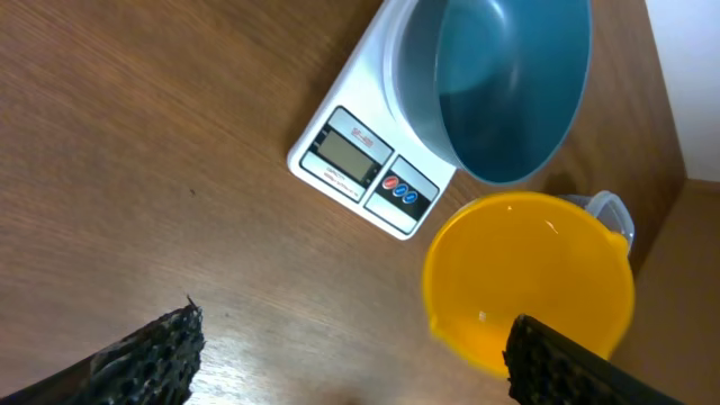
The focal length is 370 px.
fingertip-to-scoop distance = 3in
